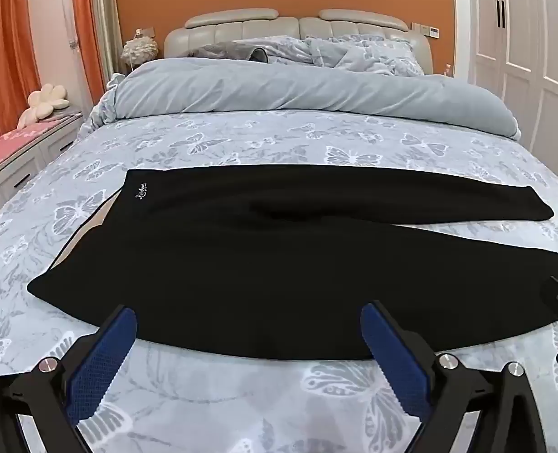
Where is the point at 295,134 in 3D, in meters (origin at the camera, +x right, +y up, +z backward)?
(0.046, 0.241, -0.710)

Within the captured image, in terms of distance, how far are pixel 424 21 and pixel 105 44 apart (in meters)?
2.45

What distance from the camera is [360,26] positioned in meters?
1.46

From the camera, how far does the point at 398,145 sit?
660 mm

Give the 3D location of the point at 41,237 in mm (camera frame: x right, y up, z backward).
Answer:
(-426, -21, -374)

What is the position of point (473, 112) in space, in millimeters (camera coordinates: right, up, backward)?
(741, 414, -799)

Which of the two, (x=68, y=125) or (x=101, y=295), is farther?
(x=68, y=125)

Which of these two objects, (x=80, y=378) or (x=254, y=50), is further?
(x=254, y=50)

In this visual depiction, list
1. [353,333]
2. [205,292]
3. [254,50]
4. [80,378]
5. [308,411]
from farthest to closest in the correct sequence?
[254,50] → [205,292] → [353,333] → [308,411] → [80,378]

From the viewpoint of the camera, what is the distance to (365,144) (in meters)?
0.65

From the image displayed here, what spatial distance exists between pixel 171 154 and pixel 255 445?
0.63 m

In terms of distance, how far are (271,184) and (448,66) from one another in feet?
7.37

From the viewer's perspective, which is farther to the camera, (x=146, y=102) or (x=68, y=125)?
(x=68, y=125)

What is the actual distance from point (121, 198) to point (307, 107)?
0.69 meters

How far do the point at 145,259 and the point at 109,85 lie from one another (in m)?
1.02

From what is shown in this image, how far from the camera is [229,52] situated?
1.16 metres

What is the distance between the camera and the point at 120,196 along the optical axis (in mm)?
465

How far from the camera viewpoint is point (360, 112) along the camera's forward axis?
0.88 metres

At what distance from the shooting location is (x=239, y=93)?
0.91 m

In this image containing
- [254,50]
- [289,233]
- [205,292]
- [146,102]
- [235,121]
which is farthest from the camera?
[254,50]

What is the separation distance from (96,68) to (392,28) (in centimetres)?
210.1

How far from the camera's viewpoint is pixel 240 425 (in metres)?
0.19

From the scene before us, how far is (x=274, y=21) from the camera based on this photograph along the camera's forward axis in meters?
1.50
